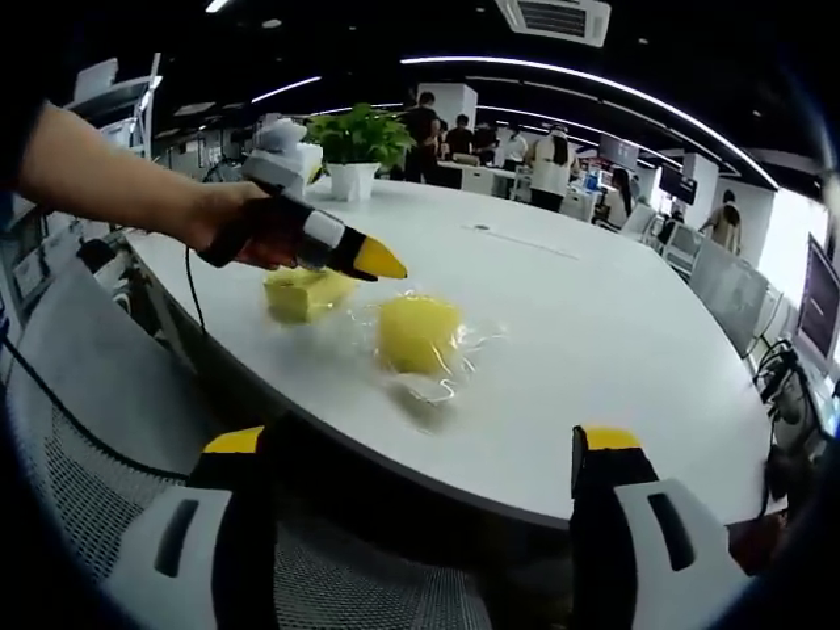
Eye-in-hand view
Does the rounder block @ (420, 331) measure wider than 0.2m across? -> no
Which of the two, the white table @ (597, 341) or the potted plant @ (357, 142), is further from the camera? -> The potted plant is further away.
Which one is farther, camera-wise: the squarish block @ (302, 294) or the rounder block @ (420, 331)? -> My answer is the squarish block.
